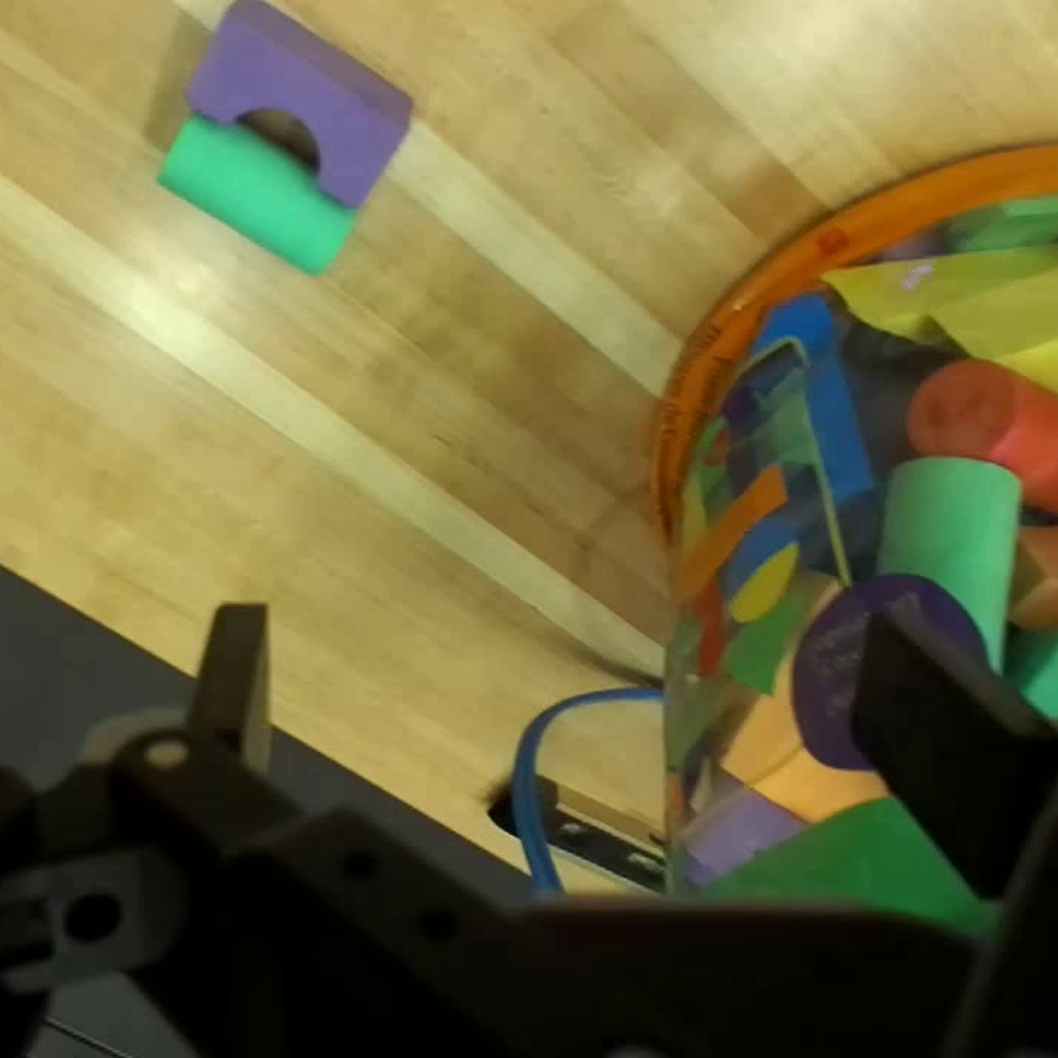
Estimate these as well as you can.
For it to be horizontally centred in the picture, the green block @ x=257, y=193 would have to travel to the right.
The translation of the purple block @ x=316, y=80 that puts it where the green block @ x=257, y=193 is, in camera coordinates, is 2.4cm left, 3.3cm down and 2.5cm forward.
